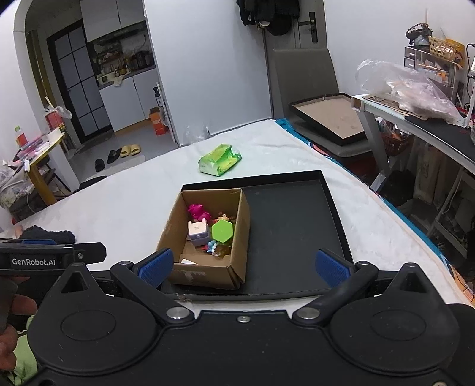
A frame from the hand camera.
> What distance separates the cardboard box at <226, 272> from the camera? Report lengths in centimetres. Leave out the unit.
35.4
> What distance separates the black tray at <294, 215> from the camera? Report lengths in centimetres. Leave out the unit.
53.9
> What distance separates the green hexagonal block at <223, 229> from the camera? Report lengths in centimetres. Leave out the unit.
45.6
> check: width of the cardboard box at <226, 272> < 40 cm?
Yes.
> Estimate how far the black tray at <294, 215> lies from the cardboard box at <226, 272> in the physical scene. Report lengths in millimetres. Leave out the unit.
254
